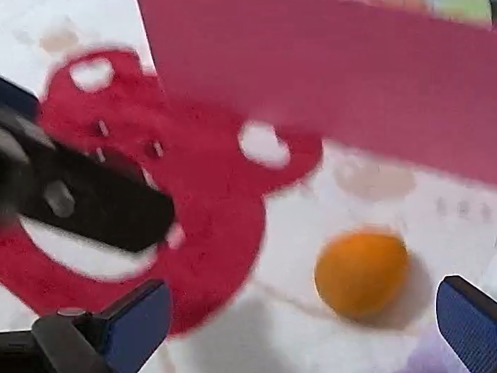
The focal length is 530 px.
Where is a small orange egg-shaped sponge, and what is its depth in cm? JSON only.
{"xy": [360, 274], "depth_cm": 23.6}
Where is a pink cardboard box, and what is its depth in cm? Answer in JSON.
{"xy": [376, 88], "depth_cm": 28.5}
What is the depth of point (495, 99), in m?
0.256
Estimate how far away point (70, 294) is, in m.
0.252
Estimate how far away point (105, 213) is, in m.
0.118
